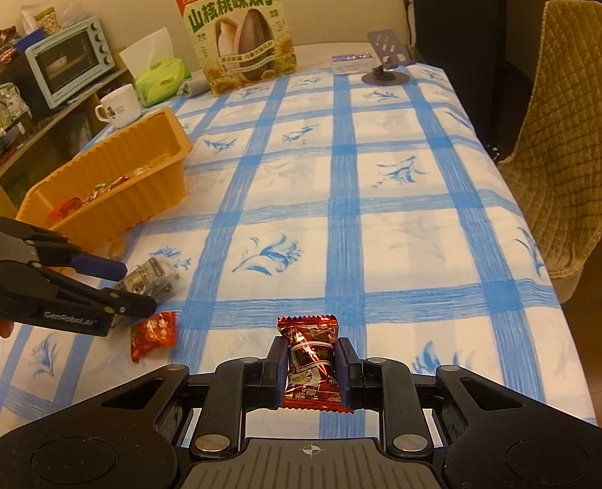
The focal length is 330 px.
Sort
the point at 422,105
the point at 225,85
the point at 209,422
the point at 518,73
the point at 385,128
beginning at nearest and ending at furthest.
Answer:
the point at 209,422 → the point at 385,128 → the point at 422,105 → the point at 225,85 → the point at 518,73

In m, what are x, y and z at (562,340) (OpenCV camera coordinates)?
(0.183, 0.064, 0.177)

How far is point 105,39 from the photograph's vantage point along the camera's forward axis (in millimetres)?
1170

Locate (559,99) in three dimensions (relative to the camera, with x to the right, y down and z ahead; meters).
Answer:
(0.594, -0.351, 0.560)

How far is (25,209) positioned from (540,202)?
1.065m

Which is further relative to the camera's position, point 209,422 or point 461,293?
point 461,293

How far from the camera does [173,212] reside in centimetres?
36.3

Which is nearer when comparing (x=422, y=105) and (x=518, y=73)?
(x=422, y=105)

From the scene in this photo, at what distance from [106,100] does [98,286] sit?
0.528 meters

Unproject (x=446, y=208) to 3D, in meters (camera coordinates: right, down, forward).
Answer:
(0.133, -0.035, 0.288)

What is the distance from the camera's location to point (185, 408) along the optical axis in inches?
3.07

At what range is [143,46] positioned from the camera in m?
0.659

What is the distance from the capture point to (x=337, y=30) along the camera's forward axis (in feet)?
3.663

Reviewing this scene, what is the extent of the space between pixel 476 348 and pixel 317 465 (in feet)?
0.606

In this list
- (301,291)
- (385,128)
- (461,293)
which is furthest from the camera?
(385,128)

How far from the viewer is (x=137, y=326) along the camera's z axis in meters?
0.243

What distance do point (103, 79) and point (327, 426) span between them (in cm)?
158.3

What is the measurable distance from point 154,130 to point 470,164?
0.436m

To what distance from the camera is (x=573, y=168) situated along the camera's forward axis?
0.561 meters

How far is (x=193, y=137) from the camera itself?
1.659ft

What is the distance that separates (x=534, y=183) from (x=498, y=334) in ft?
2.507

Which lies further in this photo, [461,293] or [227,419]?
[461,293]

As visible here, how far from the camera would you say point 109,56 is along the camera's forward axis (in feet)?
3.921
